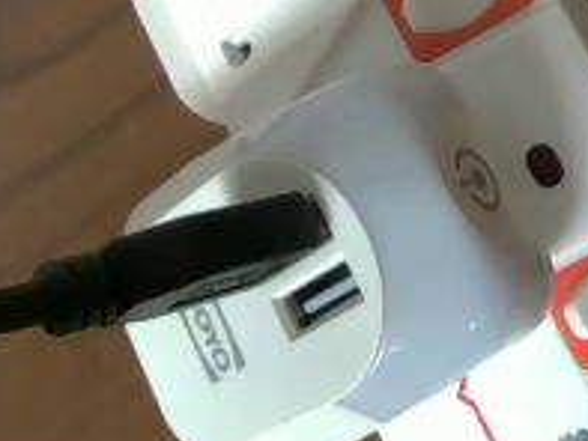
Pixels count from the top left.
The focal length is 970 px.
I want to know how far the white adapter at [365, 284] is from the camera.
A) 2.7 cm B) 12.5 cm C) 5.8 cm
B
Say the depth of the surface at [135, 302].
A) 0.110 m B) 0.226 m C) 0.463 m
A
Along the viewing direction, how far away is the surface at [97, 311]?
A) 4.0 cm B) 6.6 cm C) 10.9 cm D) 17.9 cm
C
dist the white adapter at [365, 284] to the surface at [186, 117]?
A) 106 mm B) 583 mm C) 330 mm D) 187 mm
A
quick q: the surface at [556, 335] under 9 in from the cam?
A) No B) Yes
B
